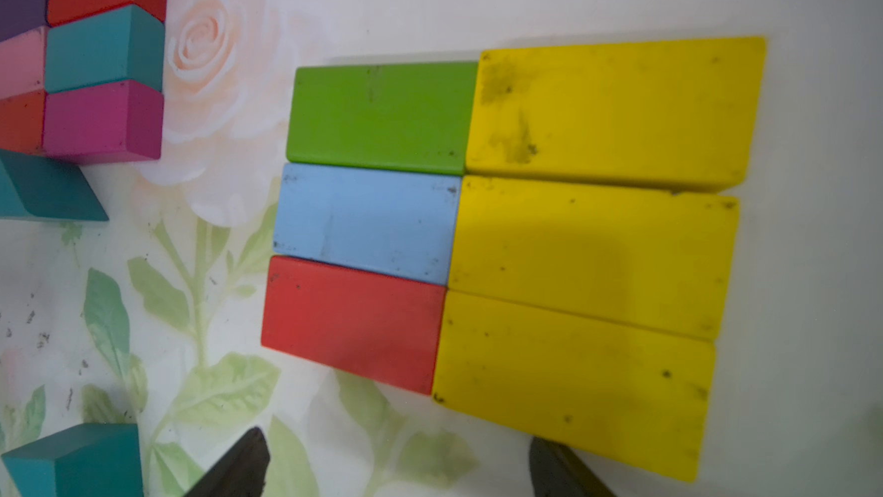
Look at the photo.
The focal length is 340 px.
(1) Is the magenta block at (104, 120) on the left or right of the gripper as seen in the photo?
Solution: left
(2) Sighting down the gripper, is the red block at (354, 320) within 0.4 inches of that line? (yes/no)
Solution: no
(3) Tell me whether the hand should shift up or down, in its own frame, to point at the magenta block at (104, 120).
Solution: up
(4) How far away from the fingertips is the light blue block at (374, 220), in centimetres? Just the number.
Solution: 6.0
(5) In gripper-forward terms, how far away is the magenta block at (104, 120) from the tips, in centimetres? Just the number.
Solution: 9.3
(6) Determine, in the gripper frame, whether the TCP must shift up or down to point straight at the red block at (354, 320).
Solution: up
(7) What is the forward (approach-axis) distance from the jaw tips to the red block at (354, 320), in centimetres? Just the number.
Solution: 2.2
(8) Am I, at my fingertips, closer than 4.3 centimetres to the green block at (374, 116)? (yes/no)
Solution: no
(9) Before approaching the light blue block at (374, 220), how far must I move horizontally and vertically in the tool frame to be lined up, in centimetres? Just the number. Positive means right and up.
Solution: -0.8, 4.9
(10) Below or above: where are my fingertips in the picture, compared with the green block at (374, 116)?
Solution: below
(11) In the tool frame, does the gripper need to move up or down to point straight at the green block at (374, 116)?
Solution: up
